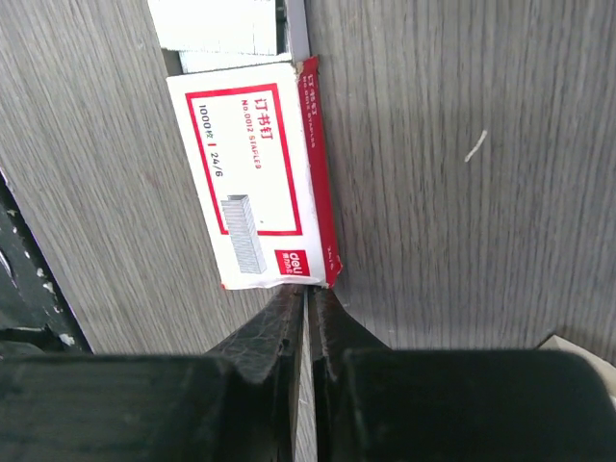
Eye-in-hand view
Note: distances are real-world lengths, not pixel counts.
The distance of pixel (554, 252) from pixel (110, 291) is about 0.17 meters.
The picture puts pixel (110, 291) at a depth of 0.18 meters.
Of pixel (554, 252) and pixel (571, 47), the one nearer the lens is pixel (571, 47).
